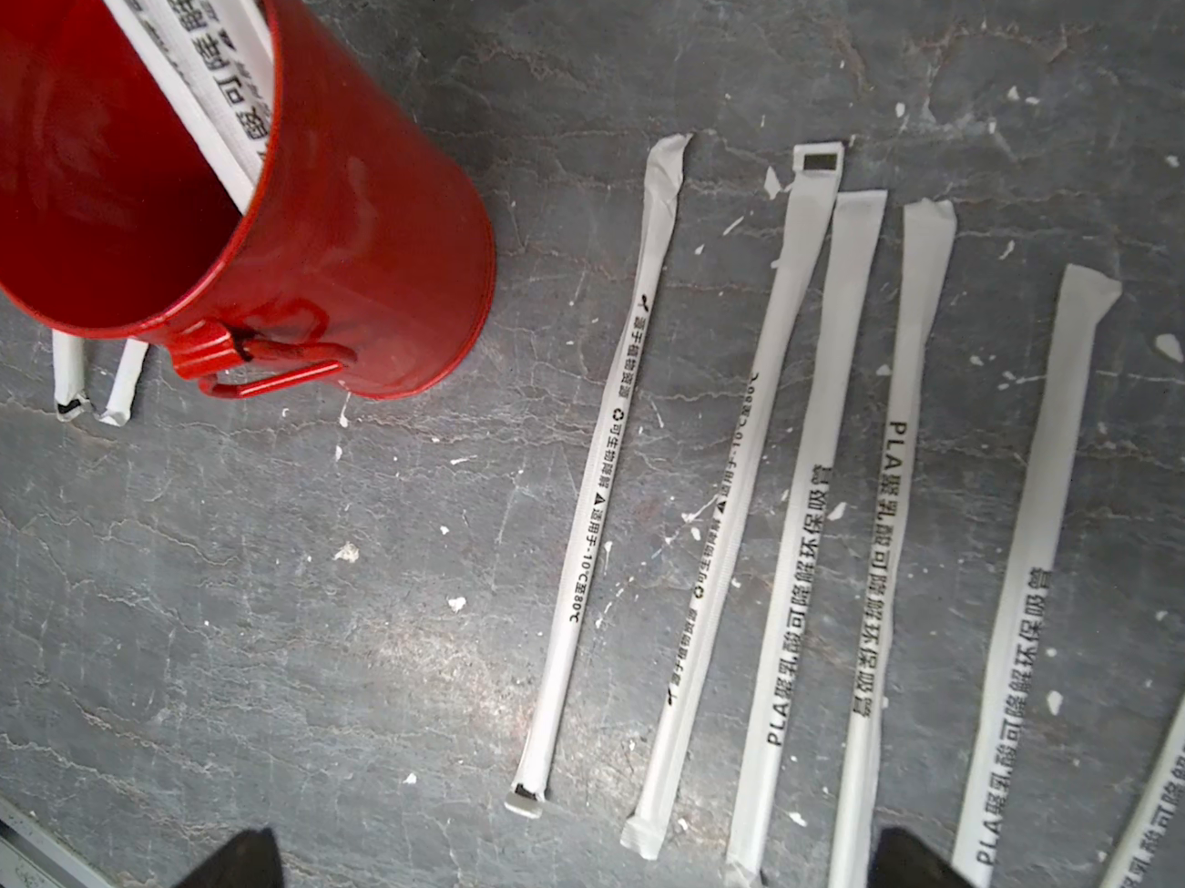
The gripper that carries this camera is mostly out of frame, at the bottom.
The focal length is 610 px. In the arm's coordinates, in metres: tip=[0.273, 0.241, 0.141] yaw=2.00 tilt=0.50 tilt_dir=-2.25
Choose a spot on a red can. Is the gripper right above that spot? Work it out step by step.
Red can: at (339, 287)
Spot straight below the gripper: (672, 655)
Offset right in the picture ≈ -0.077 m
Offset up in the picture ≈ 0.102 m
Picture right, in the arm's axes = (cos(yaw), sin(yaw)) = (cos(2.00), sin(2.00)) = (-0.416, 0.909)
Picture up, in the arm's axes = (-sin(yaw), cos(yaw)) = (-0.909, -0.416)
Move = offset right × picture right + offset up × picture up = -0.077 × (-0.416, 0.909) + 0.102 × (-0.909, -0.416) = (-0.061, -0.112) m
Target = tip + move = (0.273, 0.241) + (-0.061, -0.112) = (0.212, 0.129) m
Distance to move = √((-0.061)² + (-0.112)²) = 0.128 m
Lined up (within 0.02 m)? 0.128 ≥ 0.02, so no
